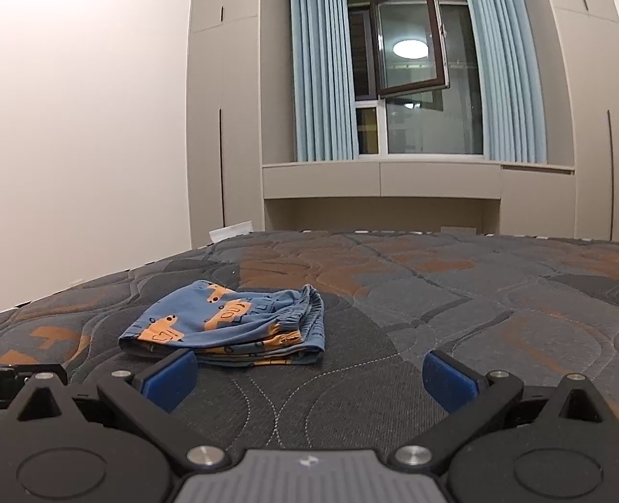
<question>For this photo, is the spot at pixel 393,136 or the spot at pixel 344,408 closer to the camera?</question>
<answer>the spot at pixel 344,408</answer>
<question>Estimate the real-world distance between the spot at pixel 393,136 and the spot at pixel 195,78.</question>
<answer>156 centimetres</answer>
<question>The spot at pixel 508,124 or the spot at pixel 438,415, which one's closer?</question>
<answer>the spot at pixel 438,415</answer>
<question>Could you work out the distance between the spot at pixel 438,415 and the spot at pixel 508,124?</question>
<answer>243 centimetres</answer>
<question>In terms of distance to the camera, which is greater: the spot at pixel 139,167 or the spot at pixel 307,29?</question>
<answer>the spot at pixel 307,29</answer>
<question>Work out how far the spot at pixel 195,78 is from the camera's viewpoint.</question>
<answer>220 centimetres</answer>
